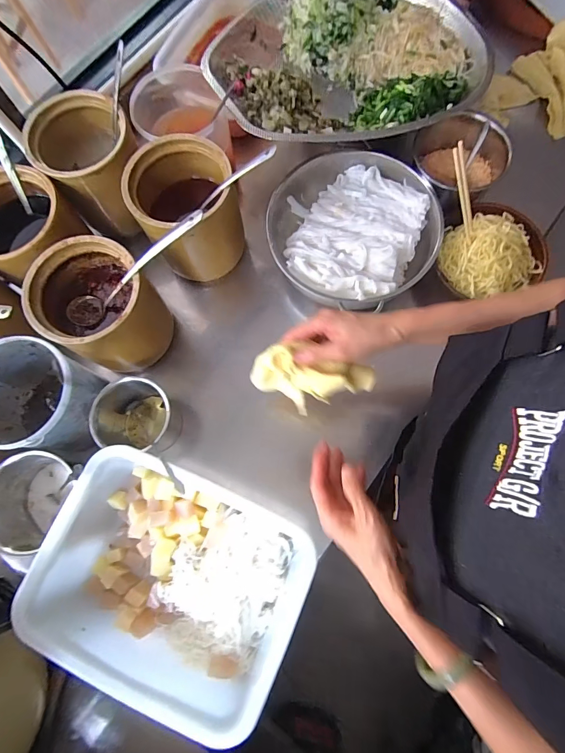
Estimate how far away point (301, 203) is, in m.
0.589
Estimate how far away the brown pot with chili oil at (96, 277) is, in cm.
56.8
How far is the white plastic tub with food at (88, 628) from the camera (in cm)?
50.9
